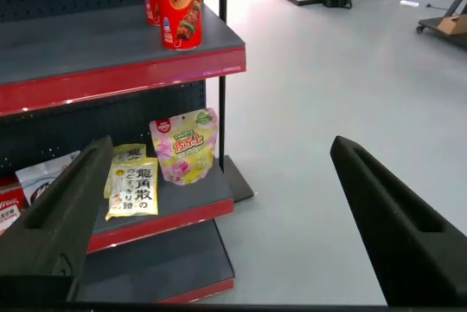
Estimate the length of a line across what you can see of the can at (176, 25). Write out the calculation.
Physical size ≈ 6.2 cm
Opposite edges: (162, 25), (201, 25)
Size in pixels = 201 − 162 = 39 px
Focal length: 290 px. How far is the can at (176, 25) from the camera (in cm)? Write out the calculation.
Depth = focal length × physical size / size in pixels = 290 × 6.2 / 39 = 46.1 cm
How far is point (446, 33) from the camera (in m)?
2.759
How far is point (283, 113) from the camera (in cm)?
202.7
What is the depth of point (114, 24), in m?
0.571
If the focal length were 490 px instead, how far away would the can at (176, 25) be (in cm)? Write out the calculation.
Depth = focal length × physical size / size in pixels = 490 × 6.2 / 39 = 77.9 cm
